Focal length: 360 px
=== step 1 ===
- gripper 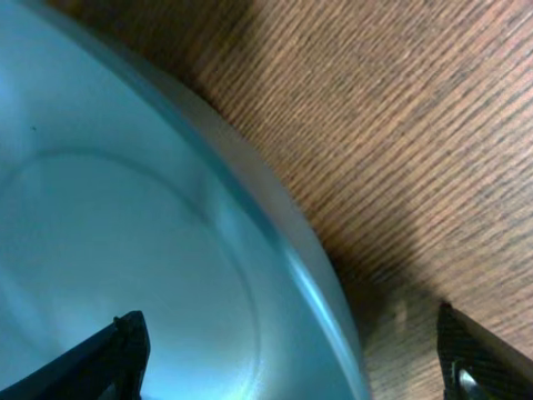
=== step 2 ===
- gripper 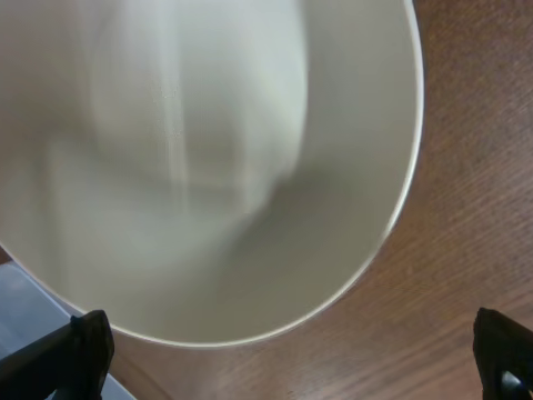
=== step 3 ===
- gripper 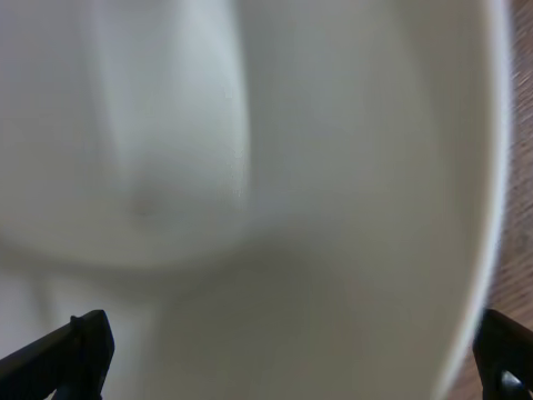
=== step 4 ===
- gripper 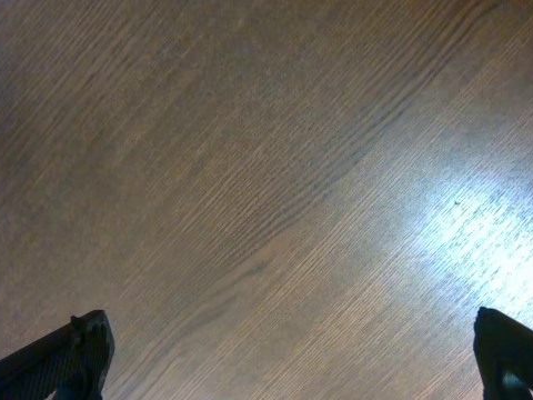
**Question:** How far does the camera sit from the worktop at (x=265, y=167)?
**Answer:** ~273 millimeters

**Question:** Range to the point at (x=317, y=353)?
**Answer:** ~297 millimeters

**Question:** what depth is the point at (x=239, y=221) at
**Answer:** ~279 millimeters

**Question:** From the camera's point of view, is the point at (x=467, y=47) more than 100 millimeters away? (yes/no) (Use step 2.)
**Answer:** yes

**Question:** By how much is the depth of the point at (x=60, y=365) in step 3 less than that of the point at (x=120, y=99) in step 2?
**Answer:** 108 millimeters

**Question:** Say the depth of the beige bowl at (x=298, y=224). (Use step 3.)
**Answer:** ~101 millimeters

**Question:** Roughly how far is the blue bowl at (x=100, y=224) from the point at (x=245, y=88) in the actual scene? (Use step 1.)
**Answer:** ~70 millimeters

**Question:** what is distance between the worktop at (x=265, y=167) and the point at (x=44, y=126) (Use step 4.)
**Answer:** ~161 millimeters

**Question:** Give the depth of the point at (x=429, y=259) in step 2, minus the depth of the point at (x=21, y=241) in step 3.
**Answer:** 42 millimeters

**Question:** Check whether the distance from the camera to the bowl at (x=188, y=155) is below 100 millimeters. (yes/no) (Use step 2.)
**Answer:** no

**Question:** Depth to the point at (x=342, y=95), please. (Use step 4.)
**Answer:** ~267 millimeters

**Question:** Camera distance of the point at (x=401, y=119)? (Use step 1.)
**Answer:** ~83 millimeters

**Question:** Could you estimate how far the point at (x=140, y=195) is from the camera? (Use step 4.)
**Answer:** ~274 millimeters

